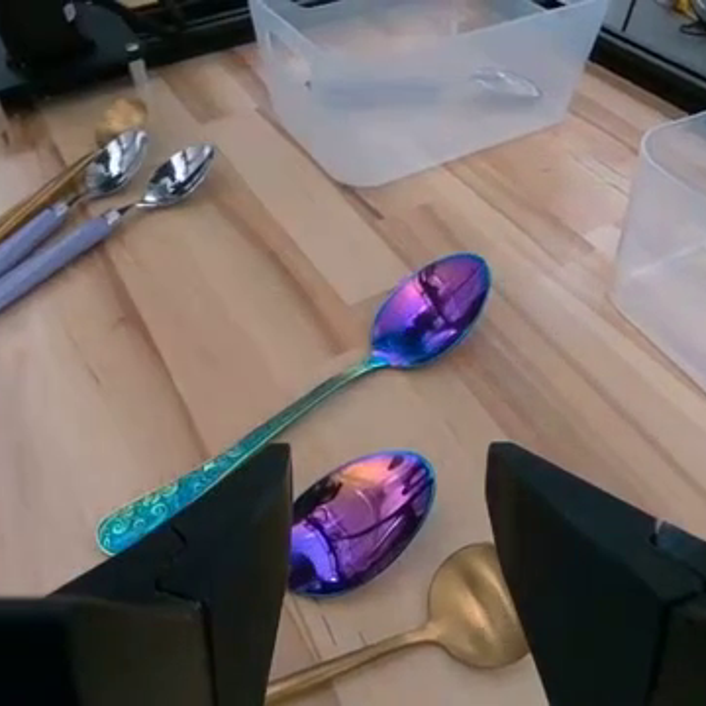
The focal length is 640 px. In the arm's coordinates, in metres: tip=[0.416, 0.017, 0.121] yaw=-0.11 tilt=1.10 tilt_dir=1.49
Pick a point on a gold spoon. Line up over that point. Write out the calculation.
Gold spoon: at (471, 626)
Going straight down, the gripper lands at: (393, 685)
Gap right in the image: about 0.026 m
Gap up in the image: about 0.013 m
Image right, in the arm's axes = (cos(yaw), sin(yaw)) = (cos(-0.11), sin(-0.11)) = (0.994, -0.110)
Image up, in the arm's axes = (-sin(yaw), cos(yaw)) = (0.110, 0.994)
Move = gap right * image right + gap up * image up = 0.026 * (0.994, -0.110) + 0.013 * (0.110, 0.994) = (0.027, 0.010) m
Target = tip + move = (0.416, 0.017) + (0.027, 0.010) = (0.443, 0.027) m
Distance to move = sqrt(0.027^2 + 0.010^2) = 0.029 m
Already lined up (within 0.02 m)? 0.029 >= 0.02, so no
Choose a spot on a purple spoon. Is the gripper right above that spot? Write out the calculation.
Purple spoon: at (357, 512)
Going straight down, the gripper lands at: (393, 685)
Gap right in the image: about -0.010 m
Gap up in the image: about 0.047 m
Image right, in the arm's axes = (cos(yaw), sin(yaw)) = (cos(-0.11), sin(-0.11)) = (0.994, -0.110)
Image up, in the arm's axes = (-sin(yaw), cos(yaw)) = (0.110, 0.994)
Move = gap right * image right + gap up * image up = -0.010 * (0.994, -0.110) + 0.047 * (0.110, 0.994) = (-0.005, 0.048) m
Target = tip + move = (0.416, 0.017) + (-0.005, 0.048) = (0.411, 0.065) m
Distance to move = sqrt((-0.005)^2 + 0.048^2) = 0.048 m
Lined up (within 0.02 m)? 0.048 >= 0.02, so no
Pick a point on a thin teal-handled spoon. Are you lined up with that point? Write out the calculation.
Thin teal-handled spoon: at (432, 306)
Going straight down, the gripper lands at: (393, 685)
Gap right in the image: about 0.026 m
Gap up in the image: about 0.149 m
Image right, in the arm's axes = (cos(yaw), sin(yaw)) = (cos(-0.11), sin(-0.11)) = (0.994, -0.110)
Image up, in the arm's axes = (-sin(yaw), cos(yaw)) = (0.110, 0.994)
Move = gap right * image right + gap up * image up = 0.026 * (0.994, -0.110) + 0.149 * (0.110, 0.994) = (0.042, 0.145) m
Target = tip + move = (0.416, 0.017) + (0.042, 0.145) = (0.458, 0.162) m
Distance to move = sqrt(0.042^2 + 0.145^2) = 0.151 m
Lined up (within 0.02 m)? 0.151 >= 0.02, so no
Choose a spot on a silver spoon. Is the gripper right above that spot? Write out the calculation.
Silver spoon: at (179, 175)
Going straight down, the gripper lands at: (393, 685)
Gap right in the image: about -0.112 m
Gap up in the image: about 0.273 m
Image right, in the arm's axes = (cos(yaw), sin(yaw)) = (cos(-0.11), sin(-0.11)) = (0.994, -0.110)
Image up, in the arm's axes = (-sin(yaw), cos(yaw)) = (0.110, 0.994)
Move = gap right * image right + gap up * image up = -0.112 * (0.994, -0.110) + 0.273 * (0.110, 0.994) = (-0.081, 0.284) m
Target = tip + move = (0.416, 0.017) + (-0.081, 0.284) = (0.335, 0.301) m
Distance to move = sqrt((-0.081)^2 + 0.284^2) = 0.295 m
Lined up (within 0.02 m)? 0.295 >= 0.02, so no
